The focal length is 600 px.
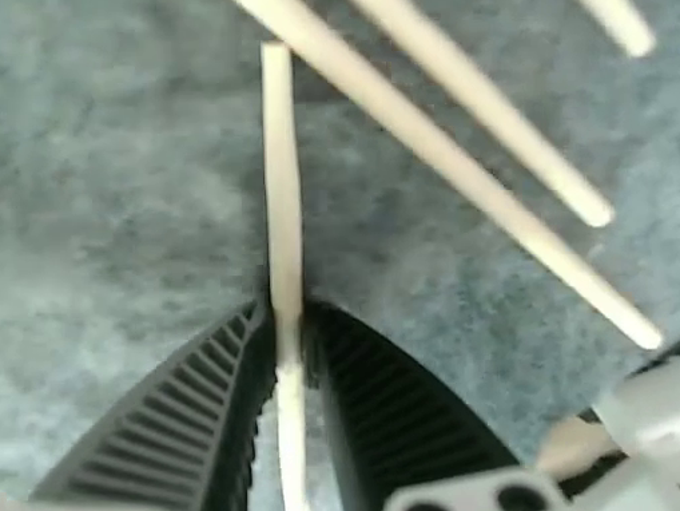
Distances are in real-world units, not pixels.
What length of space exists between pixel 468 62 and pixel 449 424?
0.197 feet

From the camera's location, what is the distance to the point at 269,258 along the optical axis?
0.117 metres

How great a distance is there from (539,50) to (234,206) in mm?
61

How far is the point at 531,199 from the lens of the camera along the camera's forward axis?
119mm

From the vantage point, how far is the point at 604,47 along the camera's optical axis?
0.105 metres

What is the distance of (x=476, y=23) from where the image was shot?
0.328 feet

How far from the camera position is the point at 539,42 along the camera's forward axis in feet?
0.338

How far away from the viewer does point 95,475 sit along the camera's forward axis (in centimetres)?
8.4

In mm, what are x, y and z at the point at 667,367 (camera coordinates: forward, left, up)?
(148, -80, -27)

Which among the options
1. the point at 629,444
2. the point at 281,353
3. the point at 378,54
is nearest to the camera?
the point at 378,54

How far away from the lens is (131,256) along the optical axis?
0.113 metres

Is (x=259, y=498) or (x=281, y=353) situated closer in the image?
(x=281, y=353)

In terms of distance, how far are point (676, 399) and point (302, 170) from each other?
105 millimetres

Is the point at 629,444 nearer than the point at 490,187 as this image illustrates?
No

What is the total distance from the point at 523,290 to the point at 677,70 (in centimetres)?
5.1

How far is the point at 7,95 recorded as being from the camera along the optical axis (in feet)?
0.315

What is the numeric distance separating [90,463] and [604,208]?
10.2 cm

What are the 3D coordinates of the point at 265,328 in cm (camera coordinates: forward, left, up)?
(11.6, 1.4, -1.4)

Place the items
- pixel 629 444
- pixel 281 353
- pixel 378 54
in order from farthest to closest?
pixel 629 444
pixel 281 353
pixel 378 54

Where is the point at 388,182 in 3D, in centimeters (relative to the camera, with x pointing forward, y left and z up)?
(11.3, -0.9, 1.4)

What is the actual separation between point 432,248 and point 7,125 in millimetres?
79

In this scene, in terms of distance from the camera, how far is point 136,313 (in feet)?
0.392

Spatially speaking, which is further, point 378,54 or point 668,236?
point 668,236
